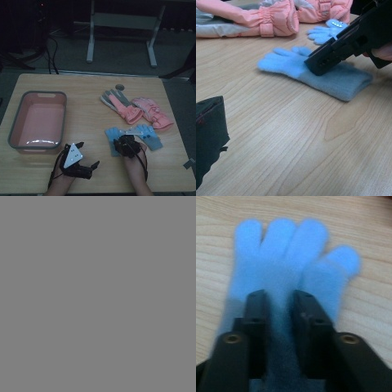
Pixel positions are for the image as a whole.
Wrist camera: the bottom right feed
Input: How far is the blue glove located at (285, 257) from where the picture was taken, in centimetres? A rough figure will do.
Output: 11 cm
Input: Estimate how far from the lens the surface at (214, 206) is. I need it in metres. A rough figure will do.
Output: 0.15 m
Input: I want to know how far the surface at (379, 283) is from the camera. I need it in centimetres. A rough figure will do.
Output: 13 cm
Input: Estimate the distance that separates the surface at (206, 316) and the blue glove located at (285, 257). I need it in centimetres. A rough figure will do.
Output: 6 cm
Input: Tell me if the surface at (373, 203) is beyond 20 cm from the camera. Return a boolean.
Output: false
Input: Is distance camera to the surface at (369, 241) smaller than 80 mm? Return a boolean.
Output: false
